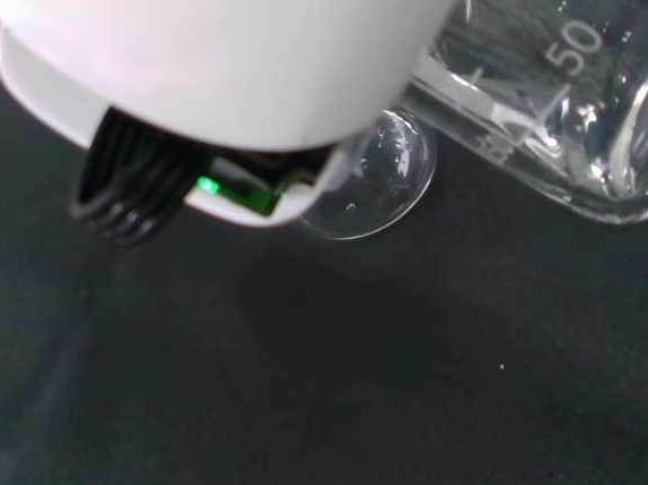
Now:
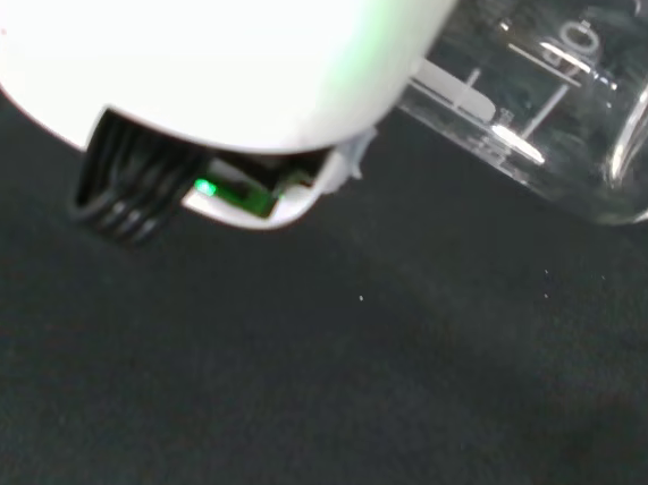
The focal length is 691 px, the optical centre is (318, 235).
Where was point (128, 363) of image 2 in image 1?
[260, 460]
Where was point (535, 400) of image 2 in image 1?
out of view
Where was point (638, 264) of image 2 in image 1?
out of view
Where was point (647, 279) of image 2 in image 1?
out of view
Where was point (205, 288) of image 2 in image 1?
[333, 373]
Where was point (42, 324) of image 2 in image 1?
[179, 425]
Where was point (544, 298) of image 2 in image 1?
out of view
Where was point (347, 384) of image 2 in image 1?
[499, 473]
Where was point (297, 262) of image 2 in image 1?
[427, 335]
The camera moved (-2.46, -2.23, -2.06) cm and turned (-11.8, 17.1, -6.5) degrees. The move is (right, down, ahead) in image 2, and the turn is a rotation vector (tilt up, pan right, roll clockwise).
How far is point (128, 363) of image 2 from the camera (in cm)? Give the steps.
Same point in image 1: (260, 460)
Lens distortion: small
With the camera's turn undone = (260, 460) rotated by (11.8, -17.1, 6.5) degrees = (29, 301)
Shift in x = 29 − 128 = -99 px
Pixels from centre = 29 − 318 = -289 px
Depth = (focal length × move right − pixels from centre × move ahead) / shift = (691 × (-2.46) − (-289) × (-2.06)) / (-99) = (-1699.86 − 595.34) / (-99) = -2295.2 / (-99) = 23.2 cm
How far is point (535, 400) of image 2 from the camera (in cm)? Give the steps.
Same point in image 1: out of view, so can't triangulate
Depth ≈ 21.5 cm
